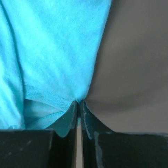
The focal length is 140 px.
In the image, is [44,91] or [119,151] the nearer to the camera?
[119,151]

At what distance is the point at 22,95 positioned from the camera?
145mm

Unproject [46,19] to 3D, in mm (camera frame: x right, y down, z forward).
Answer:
(-31, -54, 115)

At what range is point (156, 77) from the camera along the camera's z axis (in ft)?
0.43

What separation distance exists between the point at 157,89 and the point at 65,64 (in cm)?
9.3

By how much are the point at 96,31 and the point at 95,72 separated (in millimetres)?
39

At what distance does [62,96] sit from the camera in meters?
0.14

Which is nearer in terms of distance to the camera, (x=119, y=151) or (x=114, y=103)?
(x=119, y=151)

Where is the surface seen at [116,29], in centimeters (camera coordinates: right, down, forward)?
(2.8, -4.6, 11.8)

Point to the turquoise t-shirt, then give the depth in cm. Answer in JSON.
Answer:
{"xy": [48, 53], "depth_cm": 12.7}

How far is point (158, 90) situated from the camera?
137mm

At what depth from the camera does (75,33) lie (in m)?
0.12

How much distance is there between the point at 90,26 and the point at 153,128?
13.2 centimetres

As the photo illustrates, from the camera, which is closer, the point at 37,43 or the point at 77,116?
the point at 77,116

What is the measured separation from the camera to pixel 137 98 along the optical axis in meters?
0.14

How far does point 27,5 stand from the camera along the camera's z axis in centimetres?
11.3

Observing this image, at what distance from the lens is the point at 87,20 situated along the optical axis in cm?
11.2

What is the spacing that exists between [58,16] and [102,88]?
0.08 meters
